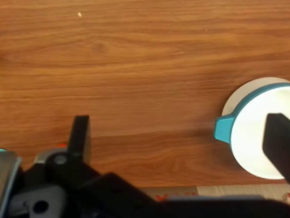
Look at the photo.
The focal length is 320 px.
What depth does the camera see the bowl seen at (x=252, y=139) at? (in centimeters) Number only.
45.3
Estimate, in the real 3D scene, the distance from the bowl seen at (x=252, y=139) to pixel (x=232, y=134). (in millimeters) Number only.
49
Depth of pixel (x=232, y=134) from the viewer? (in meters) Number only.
0.421
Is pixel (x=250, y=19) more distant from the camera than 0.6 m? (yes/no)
no
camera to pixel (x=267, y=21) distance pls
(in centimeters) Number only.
42.7
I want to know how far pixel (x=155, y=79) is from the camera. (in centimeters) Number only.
45.0
